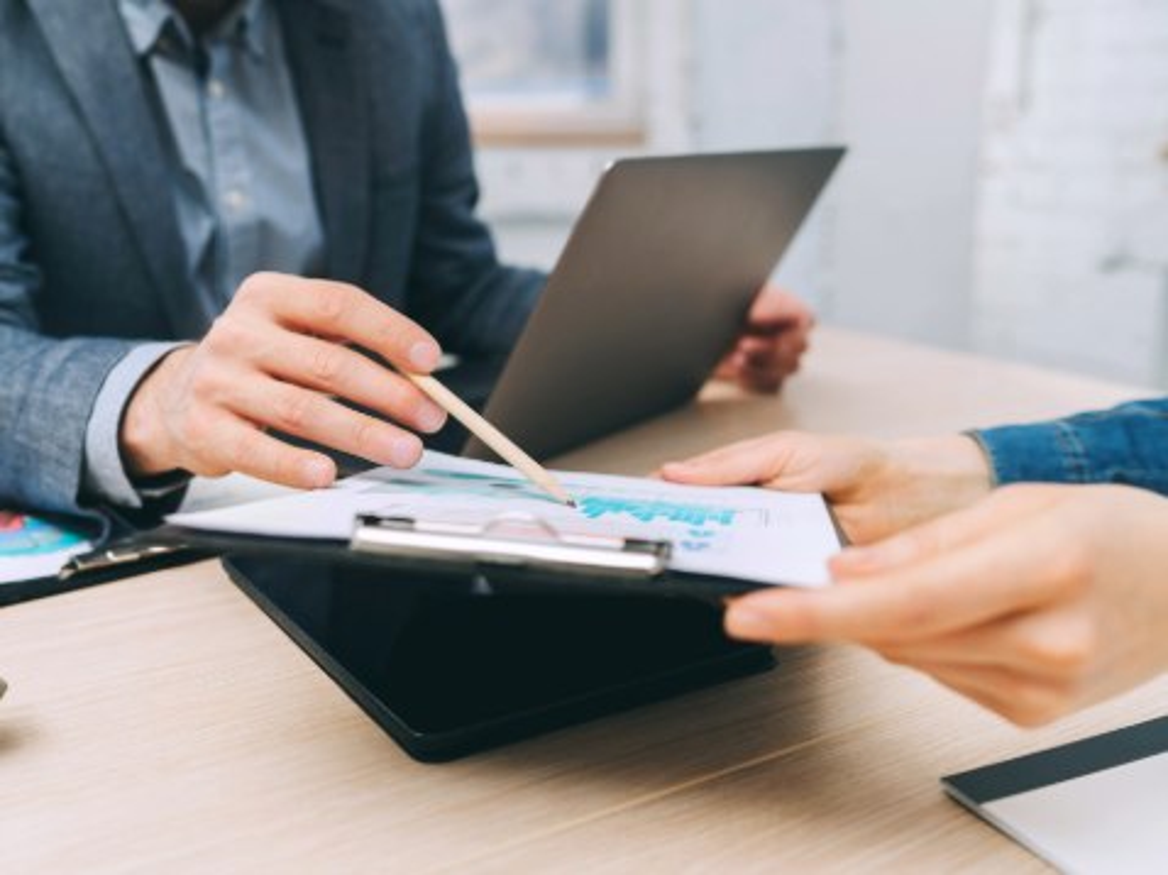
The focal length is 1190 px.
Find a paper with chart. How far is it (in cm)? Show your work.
Location: (599, 502)
Endpoints: (174, 516), (834, 531)
Size in the image = √((834 − 174)² + (531 − 516)²) = 660 px
Real size ≈ 25.4 cm
Distance from the camera = focal length × real size ÷ size in the image = 1190 × 25.4 ÷ 660 = 45.8 cm
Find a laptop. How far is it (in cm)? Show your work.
Location: (648, 294)
Endpoints: (492, 455), (834, 147)
Size in the image = √((834 − 492)² + (455 − 147)²) = 460 px
Real size ≈ 25.7 cm
Distance from the camera = focal length × real size ÷ size in the image = 1190 × 25.7 ÷ 460 = 66.5 cm
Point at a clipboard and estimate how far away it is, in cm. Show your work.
Location: (477, 558)
Endpoints: (140, 538), (849, 543)
Size in the image = √((849 − 140)² + (543 − 538)²) = 709 px
Real size ≈ 23.0 cm
Distance from the camera = focal length × real size ÷ size in the image = 1190 × 23.0 ÷ 709 = 38.6 cm
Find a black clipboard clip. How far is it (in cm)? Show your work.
Location: (509, 543)
Endpoints: (353, 531), (668, 558)
Size in the image = √((668 − 353)² + (558 − 531)²) = 316 px
Real size ≈ 10.3 cm
Distance from the camera = focal length × real size ÷ size in the image = 1190 × 10.3 ÷ 316 = 38.8 cm
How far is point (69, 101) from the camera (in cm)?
82.2
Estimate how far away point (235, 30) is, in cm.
91.1
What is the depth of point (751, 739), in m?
0.444
